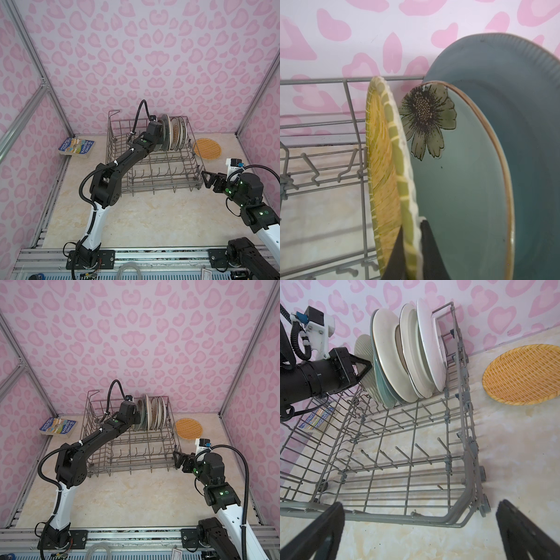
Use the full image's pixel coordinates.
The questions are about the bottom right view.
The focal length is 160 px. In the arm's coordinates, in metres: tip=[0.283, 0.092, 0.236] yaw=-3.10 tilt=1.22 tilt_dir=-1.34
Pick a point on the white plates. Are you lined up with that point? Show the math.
White plates: pixel (397, 359)
Going straight down, the gripper lands at: (485, 542)
Error right in the picture: about -0.071 m
Error up in the picture: about 0.292 m
Picture right, in the arm's axes = (cos(yaw), sin(yaw)) = (cos(-3.10), sin(-3.10)) = (-0.999, -0.042)
Picture up, in the arm's axes = (-sin(yaw), cos(yaw)) = (0.042, -0.999)
Move = error right * picture right + error up * picture up = -0.071 * (-0.999, -0.042) + 0.292 * (0.042, -0.999) = (0.083, -0.289) m
Target = tip + move = (0.283, 0.092) + (0.083, -0.289) = (0.366, -0.197) m
Distance to move = sqrt(0.083^2 + (-0.289)^2) = 0.301 m
Lined up (within 0.02 m)? 0.301 >= 0.02, so no
